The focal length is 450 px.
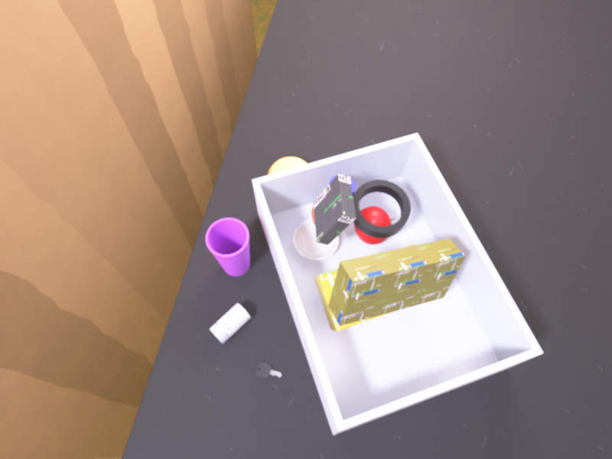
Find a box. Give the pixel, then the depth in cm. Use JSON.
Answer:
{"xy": [333, 209], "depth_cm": 68.3}

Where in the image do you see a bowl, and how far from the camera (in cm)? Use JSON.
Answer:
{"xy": [309, 243], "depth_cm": 81.3}

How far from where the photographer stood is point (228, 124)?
1.734 meters

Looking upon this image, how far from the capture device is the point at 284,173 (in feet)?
2.447

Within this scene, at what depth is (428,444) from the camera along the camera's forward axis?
26.43 inches

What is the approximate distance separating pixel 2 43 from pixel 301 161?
49.2cm

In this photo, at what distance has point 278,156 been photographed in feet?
2.979

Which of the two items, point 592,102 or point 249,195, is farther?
point 592,102

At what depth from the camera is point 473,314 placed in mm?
758

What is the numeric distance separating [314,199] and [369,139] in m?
0.192

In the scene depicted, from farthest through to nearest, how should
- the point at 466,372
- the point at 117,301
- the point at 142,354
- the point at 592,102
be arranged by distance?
the point at 142,354 → the point at 117,301 → the point at 592,102 → the point at 466,372

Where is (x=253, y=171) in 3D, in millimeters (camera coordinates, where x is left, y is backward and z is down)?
(104, -891, -115)

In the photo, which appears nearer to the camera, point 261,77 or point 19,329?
point 19,329

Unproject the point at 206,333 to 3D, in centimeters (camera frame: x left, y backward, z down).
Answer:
(16.4, -74.5, 17.2)

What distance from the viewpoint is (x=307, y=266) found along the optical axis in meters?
0.797

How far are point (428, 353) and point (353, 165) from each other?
34.0 centimetres

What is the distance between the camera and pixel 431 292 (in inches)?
26.97

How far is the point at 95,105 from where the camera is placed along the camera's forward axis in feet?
2.823

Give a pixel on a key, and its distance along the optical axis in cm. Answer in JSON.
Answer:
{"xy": [265, 371], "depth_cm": 71.5}

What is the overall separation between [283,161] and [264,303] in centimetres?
27.5
